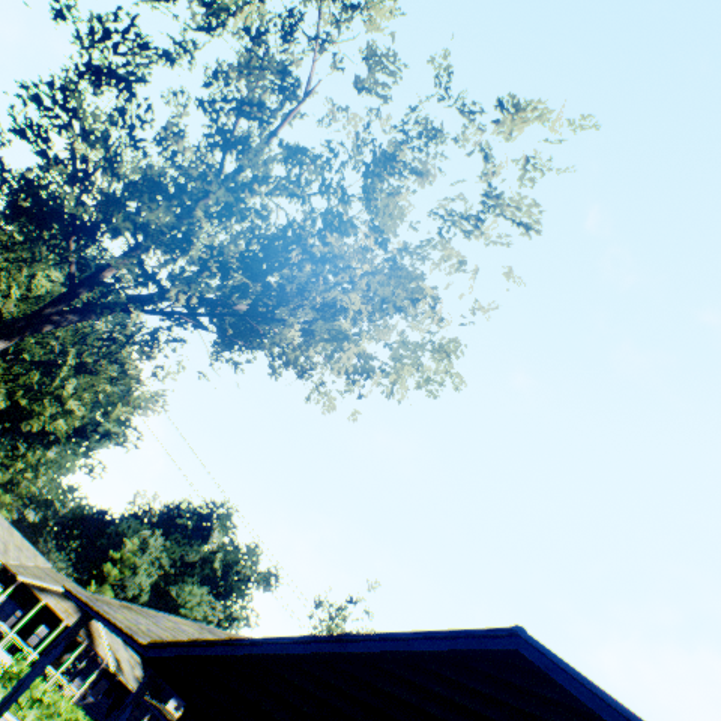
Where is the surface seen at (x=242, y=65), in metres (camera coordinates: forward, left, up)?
(10.25, 2.66, 6.70)

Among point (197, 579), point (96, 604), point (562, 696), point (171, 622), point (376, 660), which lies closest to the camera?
point (562, 696)

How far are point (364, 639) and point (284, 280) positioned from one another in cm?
924

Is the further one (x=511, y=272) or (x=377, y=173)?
(x=377, y=173)

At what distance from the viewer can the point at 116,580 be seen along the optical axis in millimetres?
69931

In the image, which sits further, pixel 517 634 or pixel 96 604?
pixel 96 604

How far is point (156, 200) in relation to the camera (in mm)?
8607

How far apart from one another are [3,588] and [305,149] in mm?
40200

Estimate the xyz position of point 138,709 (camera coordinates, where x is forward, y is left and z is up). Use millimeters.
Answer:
(49879, 21464, -33337)

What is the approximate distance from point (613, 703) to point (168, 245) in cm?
1063

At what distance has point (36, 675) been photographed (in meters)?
10.9

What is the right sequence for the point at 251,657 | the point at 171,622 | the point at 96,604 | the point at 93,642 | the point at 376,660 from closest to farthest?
the point at 376,660 < the point at 251,657 < the point at 96,604 < the point at 171,622 < the point at 93,642

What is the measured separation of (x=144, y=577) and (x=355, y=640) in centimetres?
7123

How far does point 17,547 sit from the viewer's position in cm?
4281

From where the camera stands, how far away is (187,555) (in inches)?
3186

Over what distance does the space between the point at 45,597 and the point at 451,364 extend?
37.8 m

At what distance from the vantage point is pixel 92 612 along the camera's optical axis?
10742 mm

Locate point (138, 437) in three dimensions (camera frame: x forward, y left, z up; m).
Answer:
(68.77, 31.14, -10.35)

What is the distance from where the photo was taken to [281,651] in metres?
7.69

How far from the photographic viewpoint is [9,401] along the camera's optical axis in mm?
29337

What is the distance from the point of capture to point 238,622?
74970mm

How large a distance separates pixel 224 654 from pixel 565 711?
201 inches

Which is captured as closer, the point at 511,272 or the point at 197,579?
the point at 511,272
